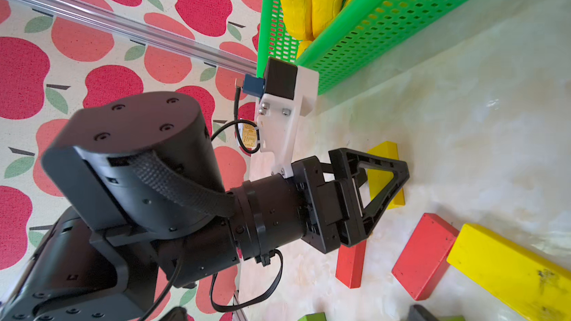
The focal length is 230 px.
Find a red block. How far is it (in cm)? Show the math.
Position in the image: (421, 265)
Edges: (407, 291), (446, 222)
Size in pixels = sqrt((446 - 407)^2 + (291 - 222)^2) = 79 px
Real size: about 6.2 cm
Distance from the camera = focal length * real size / size in pixels = 230 * 6.2 / 79 = 18.1 cm
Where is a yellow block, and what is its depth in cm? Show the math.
Position in the image: (549, 295)
Edges: (507, 304), (533, 253)
Size in pixels = sqrt((533 - 507)^2 + (304 - 253)^2) = 57 px
Real size: about 3.2 cm
Distance from the camera = focal length * real size / size in pixels = 230 * 3.2 / 57 = 12.9 cm
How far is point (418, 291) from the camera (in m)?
0.18
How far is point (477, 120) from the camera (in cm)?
17.0
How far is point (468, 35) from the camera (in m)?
0.18
